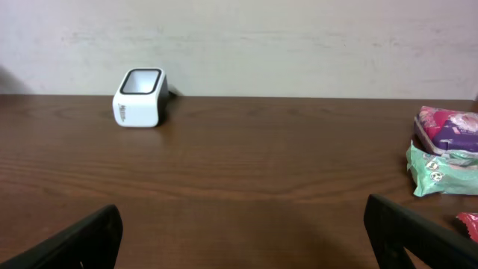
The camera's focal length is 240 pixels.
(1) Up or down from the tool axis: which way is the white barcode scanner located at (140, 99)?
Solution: down
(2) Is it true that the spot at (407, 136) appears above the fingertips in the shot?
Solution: yes
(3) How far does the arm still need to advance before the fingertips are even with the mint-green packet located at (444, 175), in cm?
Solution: 19.1 centimeters
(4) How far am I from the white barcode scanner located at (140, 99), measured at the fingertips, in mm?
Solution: 416 millimeters
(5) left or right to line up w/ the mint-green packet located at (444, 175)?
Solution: right
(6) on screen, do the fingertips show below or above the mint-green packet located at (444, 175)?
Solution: below
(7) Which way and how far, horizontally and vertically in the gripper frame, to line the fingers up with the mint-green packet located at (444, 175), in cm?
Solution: right 26.8 centimeters, then down 10.8 centimeters
